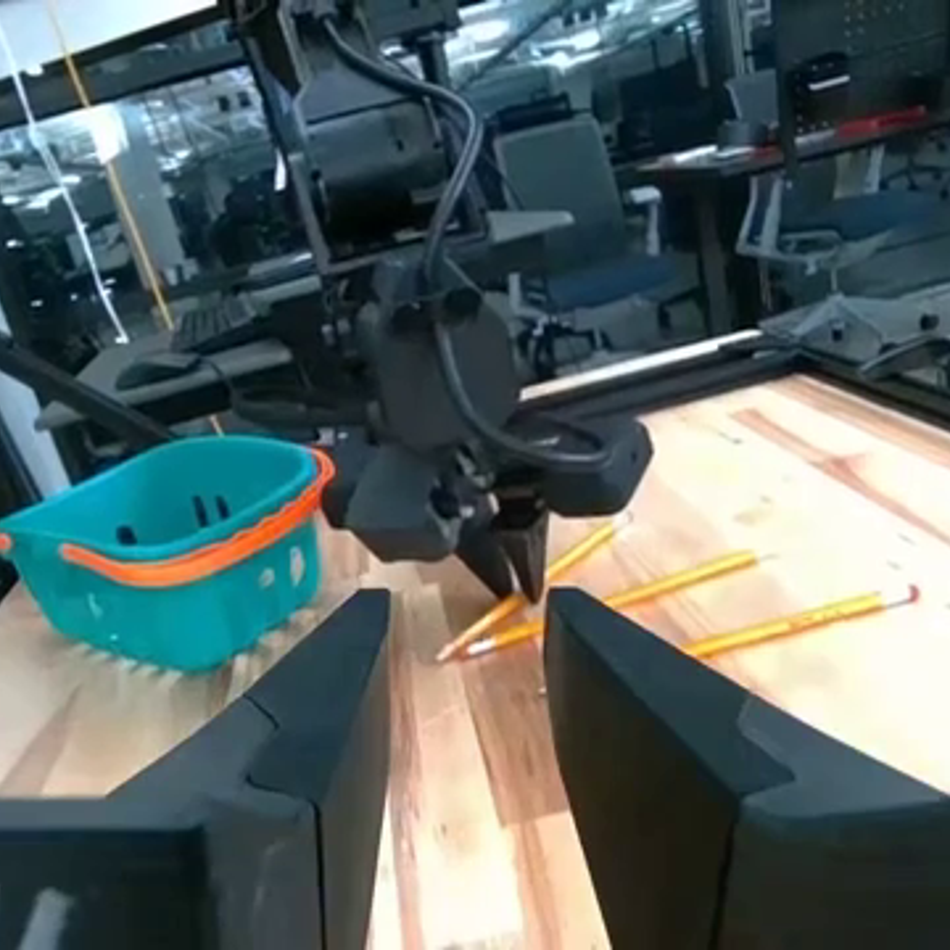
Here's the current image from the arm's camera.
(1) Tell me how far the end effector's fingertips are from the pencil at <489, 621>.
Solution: 391 millimeters.
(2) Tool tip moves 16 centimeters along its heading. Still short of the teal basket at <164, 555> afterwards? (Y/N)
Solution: Y.
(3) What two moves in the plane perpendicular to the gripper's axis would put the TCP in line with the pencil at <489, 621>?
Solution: Right by 44 millimeters; down by 195 millimeters.
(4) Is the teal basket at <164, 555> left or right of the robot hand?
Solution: Left.
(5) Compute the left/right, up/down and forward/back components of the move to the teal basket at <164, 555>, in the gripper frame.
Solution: Left by 136 millimeters; down by 149 millimeters; forward by 327 millimeters.
